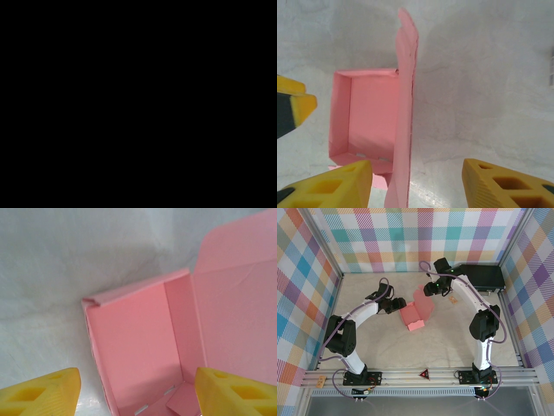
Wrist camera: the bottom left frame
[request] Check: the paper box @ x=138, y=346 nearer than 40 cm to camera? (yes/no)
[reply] yes
